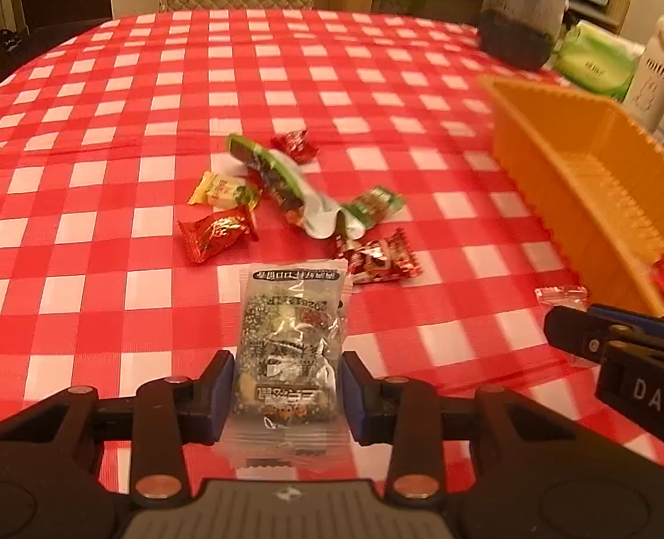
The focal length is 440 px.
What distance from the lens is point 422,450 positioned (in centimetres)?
7.3

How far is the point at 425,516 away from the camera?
0.055 metres

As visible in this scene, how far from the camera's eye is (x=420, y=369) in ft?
0.760

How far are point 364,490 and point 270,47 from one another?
1.668 ft

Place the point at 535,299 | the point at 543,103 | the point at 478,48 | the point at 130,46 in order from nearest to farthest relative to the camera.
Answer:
the point at 535,299 < the point at 543,103 < the point at 130,46 < the point at 478,48

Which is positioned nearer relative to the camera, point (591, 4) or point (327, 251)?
point (327, 251)

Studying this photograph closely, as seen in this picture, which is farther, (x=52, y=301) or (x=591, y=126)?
(x=591, y=126)

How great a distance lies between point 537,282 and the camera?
0.942 feet

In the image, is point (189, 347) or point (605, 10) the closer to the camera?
point (189, 347)

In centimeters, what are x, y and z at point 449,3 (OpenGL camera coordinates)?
(43.3, 91.9, -129.9)

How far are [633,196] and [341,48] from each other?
14.91 inches

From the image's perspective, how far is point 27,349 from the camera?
198 mm

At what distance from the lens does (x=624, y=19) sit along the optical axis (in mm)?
1033

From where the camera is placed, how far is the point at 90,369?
0.200m

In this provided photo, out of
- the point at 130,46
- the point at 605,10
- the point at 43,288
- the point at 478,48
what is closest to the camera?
the point at 43,288

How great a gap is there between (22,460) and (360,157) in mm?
324

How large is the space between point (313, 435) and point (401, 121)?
0.328 metres

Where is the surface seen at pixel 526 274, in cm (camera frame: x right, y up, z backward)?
(13.8, -0.5, -29.1)

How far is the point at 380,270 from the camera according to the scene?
26.2 cm

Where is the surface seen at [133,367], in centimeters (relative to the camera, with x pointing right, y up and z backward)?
(-10.1, -5.1, -20.6)

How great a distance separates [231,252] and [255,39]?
14.33 inches

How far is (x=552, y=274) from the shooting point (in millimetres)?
295

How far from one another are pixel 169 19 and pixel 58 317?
50.1cm
